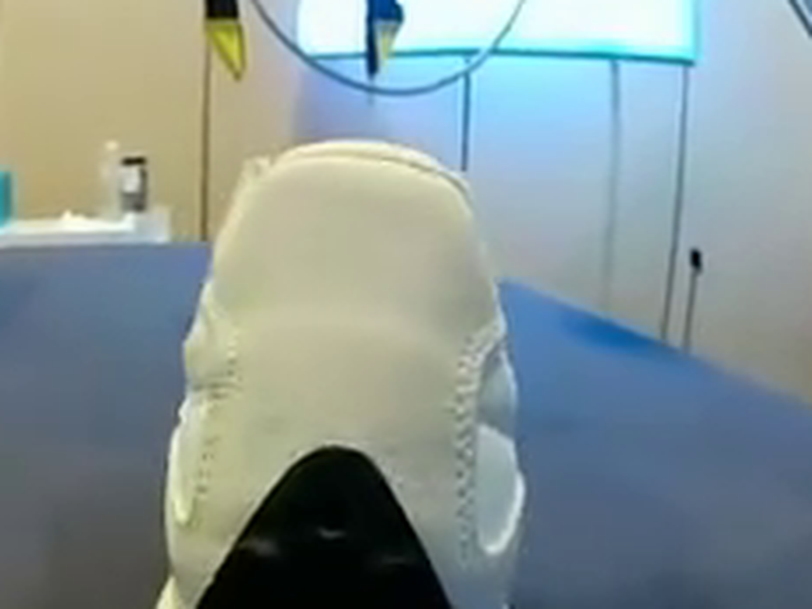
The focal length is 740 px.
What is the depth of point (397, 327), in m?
0.110
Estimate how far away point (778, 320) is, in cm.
245.0
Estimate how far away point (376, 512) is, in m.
0.105
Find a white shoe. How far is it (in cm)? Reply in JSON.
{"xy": [344, 463], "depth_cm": 10.6}
